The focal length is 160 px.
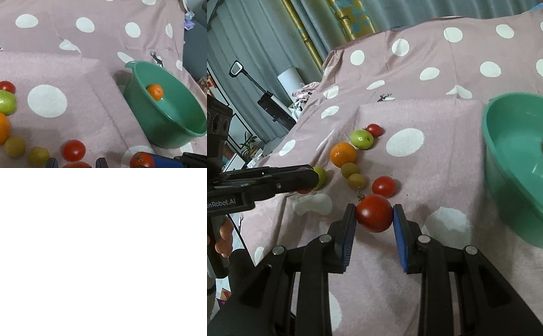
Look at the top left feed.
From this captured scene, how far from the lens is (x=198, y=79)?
2.386ft

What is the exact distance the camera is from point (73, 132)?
0.772 ft

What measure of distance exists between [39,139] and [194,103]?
0.362 metres

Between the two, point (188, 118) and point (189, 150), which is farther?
point (188, 118)

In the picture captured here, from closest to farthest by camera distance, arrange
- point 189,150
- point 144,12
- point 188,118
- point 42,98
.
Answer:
point 42,98
point 189,150
point 188,118
point 144,12

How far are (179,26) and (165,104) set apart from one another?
1.651 ft

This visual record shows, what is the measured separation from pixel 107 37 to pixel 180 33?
1.338 ft

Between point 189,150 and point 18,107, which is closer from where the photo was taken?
point 18,107

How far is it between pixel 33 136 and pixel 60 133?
40mm

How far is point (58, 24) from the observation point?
0.491 metres

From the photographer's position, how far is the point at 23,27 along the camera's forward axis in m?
0.416

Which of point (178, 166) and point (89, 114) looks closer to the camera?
point (178, 166)

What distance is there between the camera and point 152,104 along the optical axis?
25.2 cm

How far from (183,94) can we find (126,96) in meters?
0.185

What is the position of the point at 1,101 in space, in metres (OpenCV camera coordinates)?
(-0.136, 0.018, 0.189)

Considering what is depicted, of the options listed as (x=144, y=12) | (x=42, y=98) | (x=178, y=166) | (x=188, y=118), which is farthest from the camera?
(x=144, y=12)

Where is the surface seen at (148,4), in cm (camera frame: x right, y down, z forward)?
(21.0, -36.9, 66.7)

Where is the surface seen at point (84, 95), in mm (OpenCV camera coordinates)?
(-34, 21, 300)

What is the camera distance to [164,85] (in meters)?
0.415

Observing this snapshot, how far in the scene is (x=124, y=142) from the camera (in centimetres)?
23.9

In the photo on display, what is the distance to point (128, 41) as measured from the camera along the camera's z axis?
621 mm

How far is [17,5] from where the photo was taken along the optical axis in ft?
1.425

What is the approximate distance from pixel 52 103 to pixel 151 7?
63.6 cm
